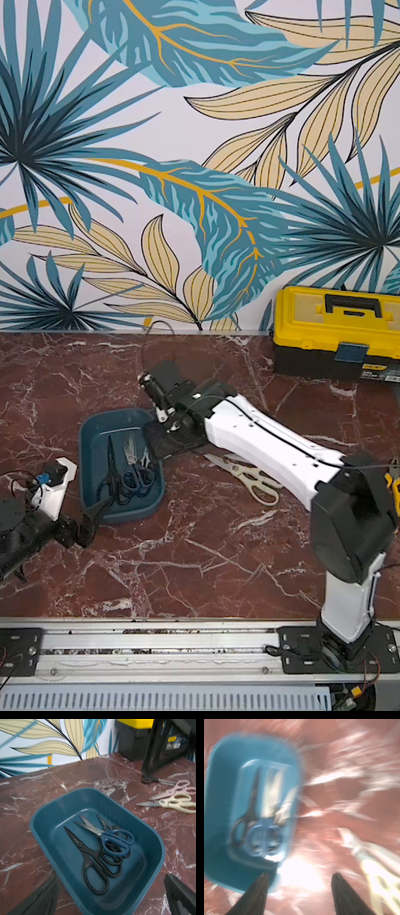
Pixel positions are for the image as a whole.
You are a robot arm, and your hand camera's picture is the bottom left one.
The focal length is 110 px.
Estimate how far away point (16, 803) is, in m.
0.332
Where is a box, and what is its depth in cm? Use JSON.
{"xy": [47, 827], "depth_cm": 25.6}
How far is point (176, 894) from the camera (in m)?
0.079
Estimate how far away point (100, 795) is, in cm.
27.6
